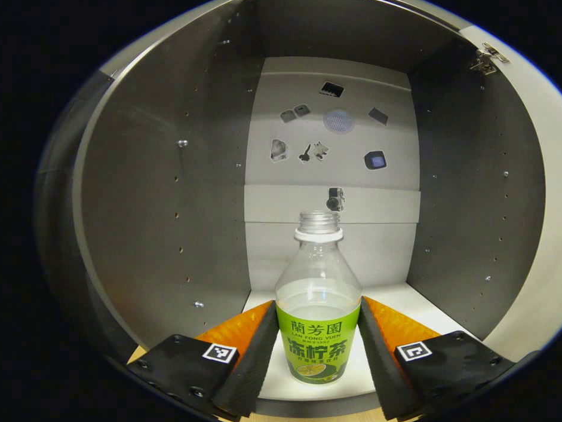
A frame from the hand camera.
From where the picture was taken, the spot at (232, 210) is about 30 cm away.
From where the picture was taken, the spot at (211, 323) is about 19 cm away.
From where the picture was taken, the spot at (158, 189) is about 13 cm away.
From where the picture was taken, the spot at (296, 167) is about 35 cm away.
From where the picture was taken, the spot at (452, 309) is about 18 cm away.
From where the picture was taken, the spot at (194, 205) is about 19 cm away.
